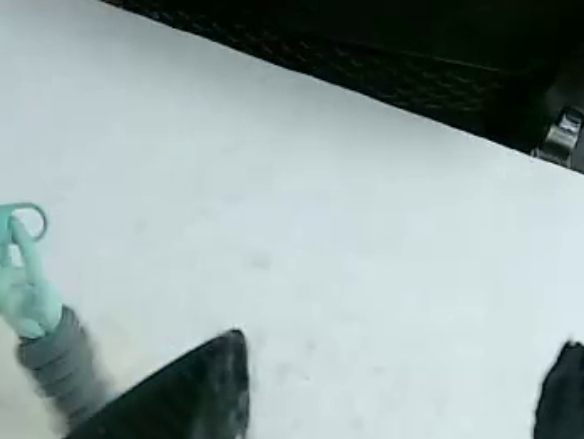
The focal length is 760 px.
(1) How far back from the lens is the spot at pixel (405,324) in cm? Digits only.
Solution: 42.8
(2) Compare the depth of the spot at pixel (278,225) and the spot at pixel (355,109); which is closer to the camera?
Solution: spot at pixel (278,225)
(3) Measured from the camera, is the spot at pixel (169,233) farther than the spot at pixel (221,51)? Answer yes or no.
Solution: no
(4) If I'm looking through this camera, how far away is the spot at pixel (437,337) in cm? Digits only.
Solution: 42.6
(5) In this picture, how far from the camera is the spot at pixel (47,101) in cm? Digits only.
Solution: 47.7
